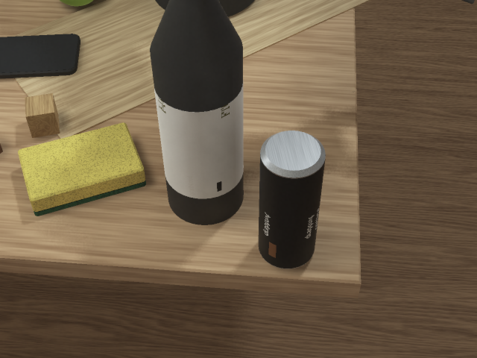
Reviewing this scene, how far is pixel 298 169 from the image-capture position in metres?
0.57

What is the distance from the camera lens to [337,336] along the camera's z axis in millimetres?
1660

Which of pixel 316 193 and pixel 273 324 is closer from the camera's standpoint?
pixel 316 193

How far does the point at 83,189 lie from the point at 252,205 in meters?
0.17

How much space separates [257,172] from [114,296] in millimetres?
1072

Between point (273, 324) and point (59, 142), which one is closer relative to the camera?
point (59, 142)

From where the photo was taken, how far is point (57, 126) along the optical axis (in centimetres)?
78.2

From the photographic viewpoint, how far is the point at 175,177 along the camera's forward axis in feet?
2.19

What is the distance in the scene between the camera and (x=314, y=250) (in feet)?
2.25

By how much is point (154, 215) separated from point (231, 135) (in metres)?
0.14

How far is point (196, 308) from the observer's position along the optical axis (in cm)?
171.3

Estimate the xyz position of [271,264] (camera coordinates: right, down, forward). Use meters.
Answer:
(0.031, 0.079, 0.670)

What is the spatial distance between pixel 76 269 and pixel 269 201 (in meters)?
0.21

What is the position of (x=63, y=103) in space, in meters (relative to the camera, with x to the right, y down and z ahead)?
(-0.198, -0.086, 0.823)

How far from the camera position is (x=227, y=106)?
0.60m

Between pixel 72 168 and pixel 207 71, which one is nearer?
pixel 207 71

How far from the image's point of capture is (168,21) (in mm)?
560
